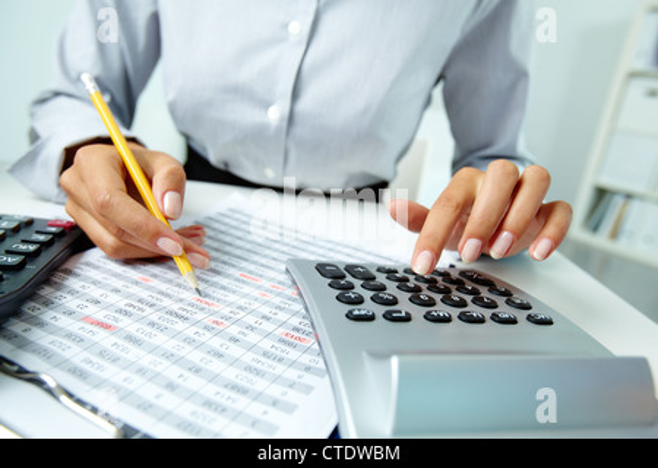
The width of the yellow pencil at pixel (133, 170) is 0.7 cm.
